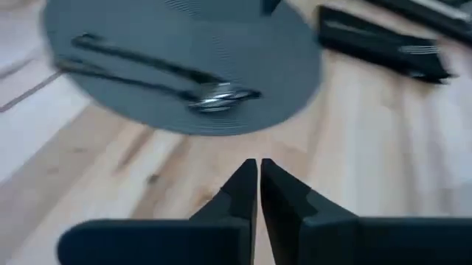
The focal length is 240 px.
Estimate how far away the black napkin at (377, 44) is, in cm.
40.7
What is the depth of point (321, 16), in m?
0.411
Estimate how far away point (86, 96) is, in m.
0.232
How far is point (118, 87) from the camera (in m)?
0.244
